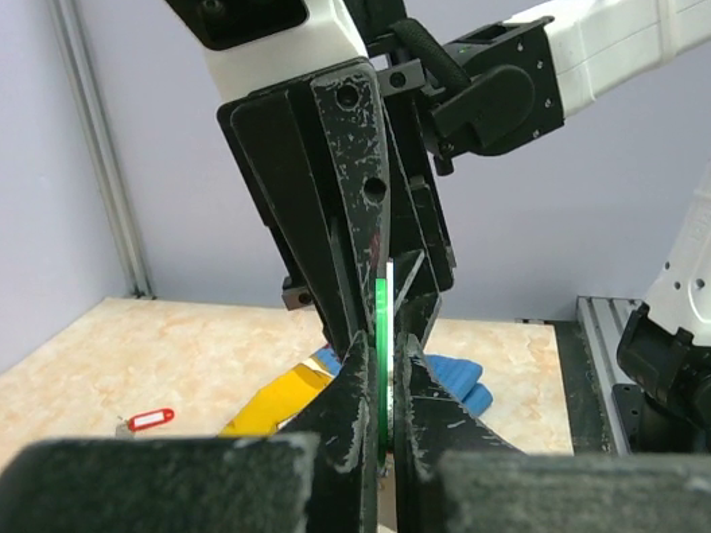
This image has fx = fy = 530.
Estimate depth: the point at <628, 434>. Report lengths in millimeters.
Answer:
502 millimeters
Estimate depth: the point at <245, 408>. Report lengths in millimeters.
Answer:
551 millimeters
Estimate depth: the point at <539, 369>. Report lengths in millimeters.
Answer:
620 millimeters
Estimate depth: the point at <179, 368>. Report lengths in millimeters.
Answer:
682 millimeters
